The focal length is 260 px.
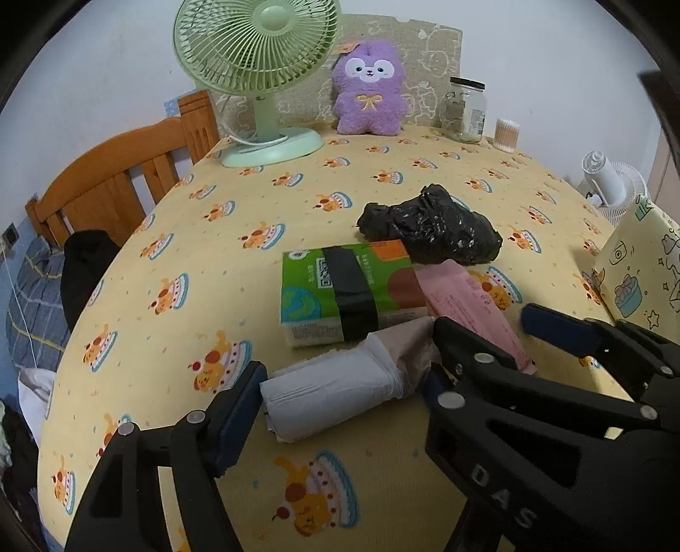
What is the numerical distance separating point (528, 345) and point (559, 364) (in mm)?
27

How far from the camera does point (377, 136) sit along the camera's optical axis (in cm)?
41.0

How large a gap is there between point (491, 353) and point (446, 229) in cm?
9.6

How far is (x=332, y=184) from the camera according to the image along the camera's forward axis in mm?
262

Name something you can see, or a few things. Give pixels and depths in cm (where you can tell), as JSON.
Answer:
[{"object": "glass jar", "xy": [465, 111]}, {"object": "table", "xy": [178, 237], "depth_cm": 21.1}, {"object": "white roll", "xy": [332, 394], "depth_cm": 9.5}, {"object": "green fan", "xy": [259, 46]}, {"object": "purple plush", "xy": [366, 89], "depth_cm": 35.3}]

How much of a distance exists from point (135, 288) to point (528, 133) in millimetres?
850

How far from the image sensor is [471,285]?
0.14m

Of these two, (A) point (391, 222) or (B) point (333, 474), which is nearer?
(B) point (333, 474)

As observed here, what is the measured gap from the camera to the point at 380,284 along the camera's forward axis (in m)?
0.13

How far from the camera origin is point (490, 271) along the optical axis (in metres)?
0.17

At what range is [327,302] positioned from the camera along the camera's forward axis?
0.12 m

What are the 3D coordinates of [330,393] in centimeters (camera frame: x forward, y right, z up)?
(9.5, -0.5, -3.7)

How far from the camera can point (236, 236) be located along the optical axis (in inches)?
8.04

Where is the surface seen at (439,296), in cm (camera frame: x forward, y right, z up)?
(14.2, 5.5, 0.0)

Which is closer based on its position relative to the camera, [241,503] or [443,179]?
[241,503]

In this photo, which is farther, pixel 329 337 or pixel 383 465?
pixel 329 337

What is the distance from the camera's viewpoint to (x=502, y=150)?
1.369 ft

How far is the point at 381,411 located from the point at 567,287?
182mm
